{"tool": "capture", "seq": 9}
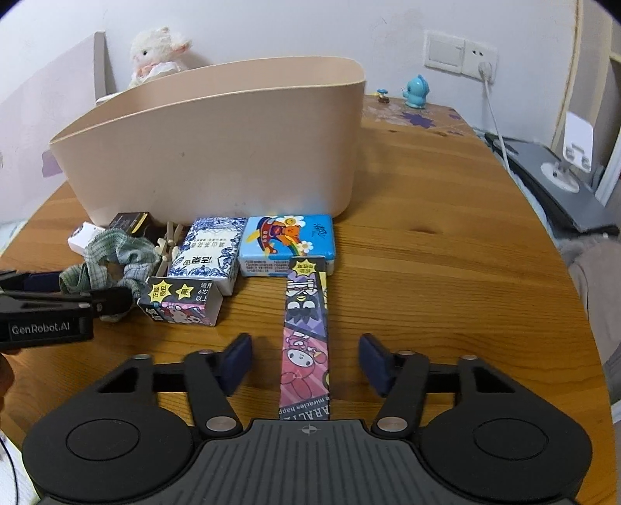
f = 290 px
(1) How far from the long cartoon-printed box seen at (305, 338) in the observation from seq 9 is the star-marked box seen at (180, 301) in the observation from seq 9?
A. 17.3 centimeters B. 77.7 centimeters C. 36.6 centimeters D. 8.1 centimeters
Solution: D
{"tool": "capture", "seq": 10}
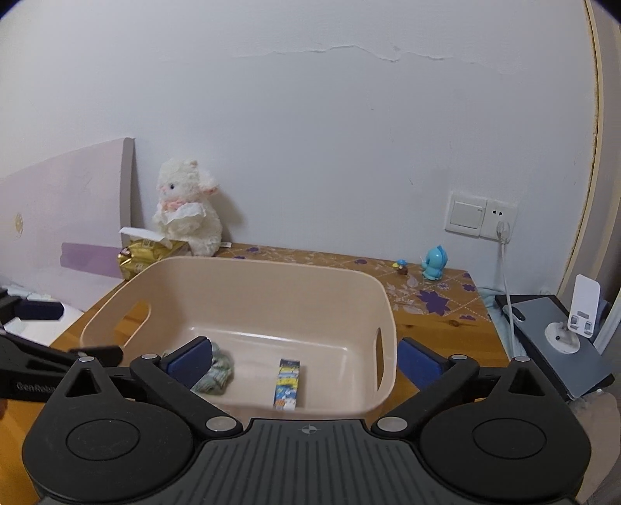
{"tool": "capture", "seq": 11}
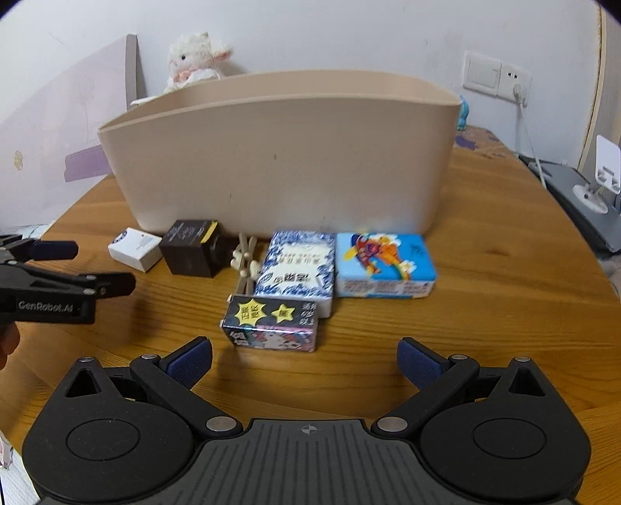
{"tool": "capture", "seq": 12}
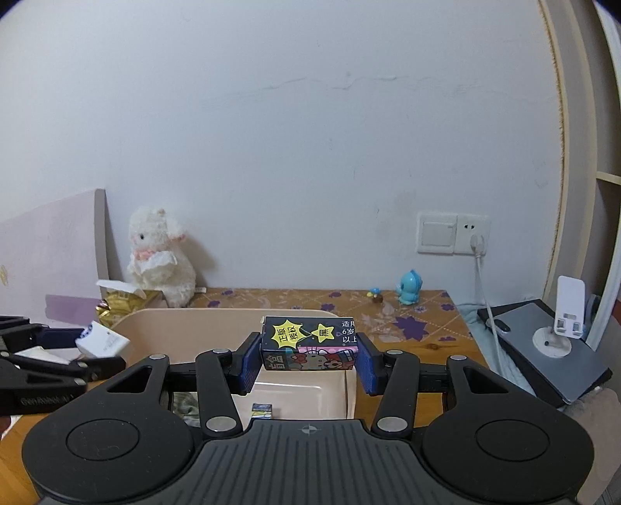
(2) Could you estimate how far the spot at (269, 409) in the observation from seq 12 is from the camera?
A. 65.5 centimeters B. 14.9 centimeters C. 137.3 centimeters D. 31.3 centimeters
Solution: D
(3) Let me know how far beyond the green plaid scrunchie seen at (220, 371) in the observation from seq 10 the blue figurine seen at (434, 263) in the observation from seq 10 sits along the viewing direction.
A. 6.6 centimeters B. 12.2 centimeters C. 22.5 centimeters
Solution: C
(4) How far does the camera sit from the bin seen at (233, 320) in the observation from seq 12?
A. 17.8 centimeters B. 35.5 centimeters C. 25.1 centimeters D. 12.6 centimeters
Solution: B
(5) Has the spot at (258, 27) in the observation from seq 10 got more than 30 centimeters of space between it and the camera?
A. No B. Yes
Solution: B
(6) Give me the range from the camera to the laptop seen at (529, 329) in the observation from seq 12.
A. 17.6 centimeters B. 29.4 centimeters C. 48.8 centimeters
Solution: C
